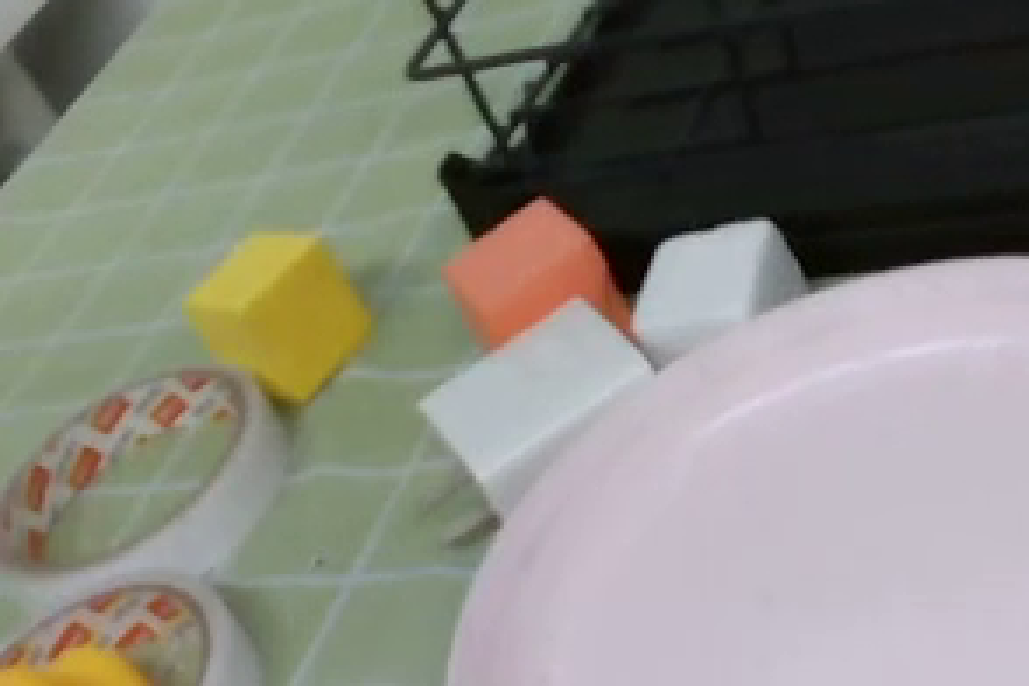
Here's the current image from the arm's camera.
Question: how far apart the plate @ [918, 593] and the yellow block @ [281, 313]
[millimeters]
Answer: 219 millimeters

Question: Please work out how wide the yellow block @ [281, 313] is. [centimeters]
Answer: Something like 4.5 centimeters.

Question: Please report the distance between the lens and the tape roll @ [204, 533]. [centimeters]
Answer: I'd estimate 56.1 centimeters.

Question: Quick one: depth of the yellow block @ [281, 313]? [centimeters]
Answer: It's about 59.6 centimeters away.

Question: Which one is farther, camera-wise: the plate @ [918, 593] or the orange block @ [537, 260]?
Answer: The orange block sits farther back.

